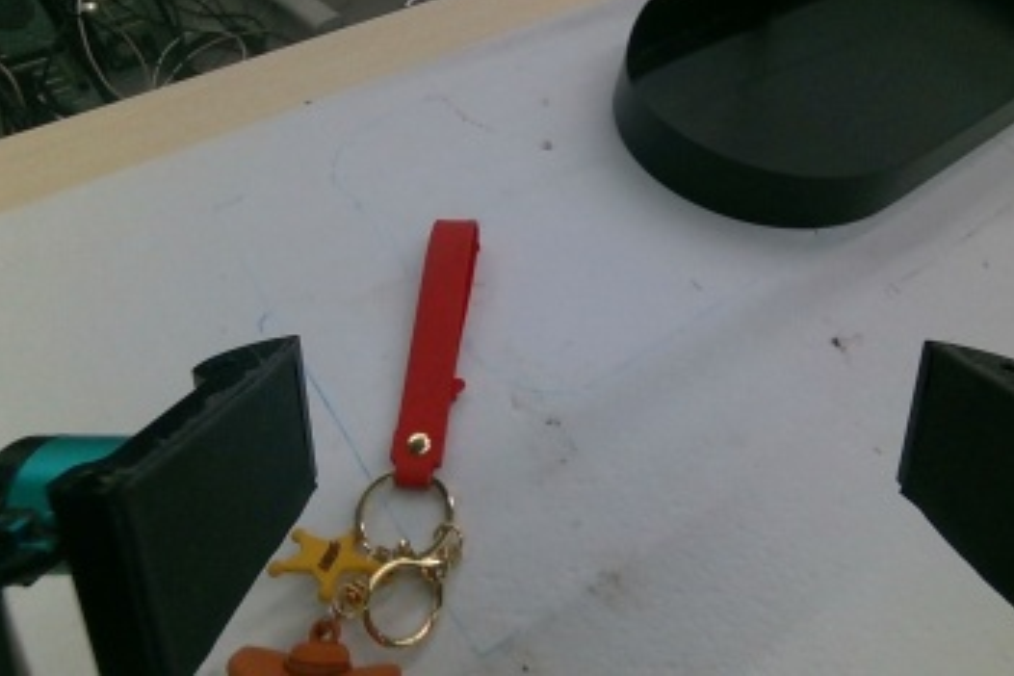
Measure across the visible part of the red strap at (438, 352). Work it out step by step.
Actual span ≈ 1.6 cm
Edge pixels: (412, 348), (457, 356)
Span in the image = √((457 − 412)² + (356 − 348)²) = 46 px
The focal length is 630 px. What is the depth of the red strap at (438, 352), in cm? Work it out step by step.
Depth = focal length × actual span ÷ span in the image = 630 × 1.6 ÷ 46 = 21.9 cm
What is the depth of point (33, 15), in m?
1.063
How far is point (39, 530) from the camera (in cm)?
6.6
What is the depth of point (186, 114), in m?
0.302
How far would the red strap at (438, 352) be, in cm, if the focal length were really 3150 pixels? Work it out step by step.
Depth = focal length × actual span ÷ span in the image = 3150 × 1.6 ÷ 46 = 109.6 cm
